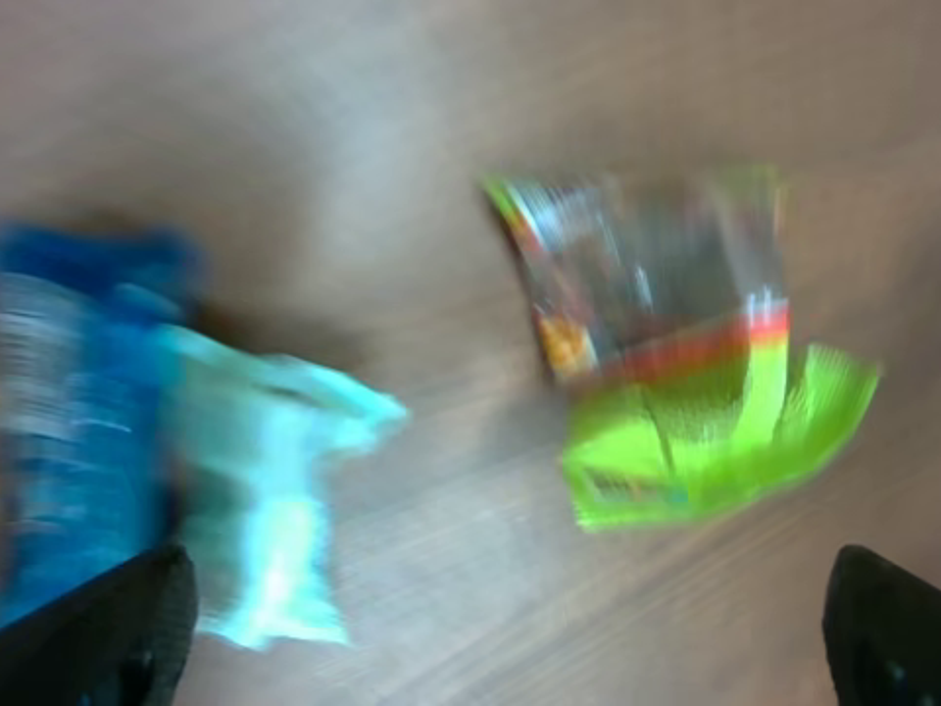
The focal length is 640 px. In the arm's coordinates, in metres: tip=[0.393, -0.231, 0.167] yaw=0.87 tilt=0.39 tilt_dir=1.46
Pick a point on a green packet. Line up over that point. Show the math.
Green packet: pixel (689, 442)
Spot straight below the gripper: (360, 339)
Error right in the image ≈ 0.102 m
Error up in the image ≈ -0.026 m
Image right, in the arm's axes = (cos(yaw), sin(yaw)) = (cos(0.87), sin(0.87)) = (0.645, 0.764)
Image up, in the arm's axes = (-sin(yaw), cos(yaw)) = (-0.764, 0.645)
Move = error right × image right + error up × image up = 0.102 × (0.645, 0.764) + (-0.026) × (-0.764, 0.645) = (0.086, 0.061) m
New position = tip + move = (0.393, -0.231) + (0.086, 0.061) = (0.479, -0.170) m
Distance to move = √(0.086² + 0.061²) = 0.105 m
Lined up before moving (within 0.02 m)? 0.105 ≥ 0.02, so no
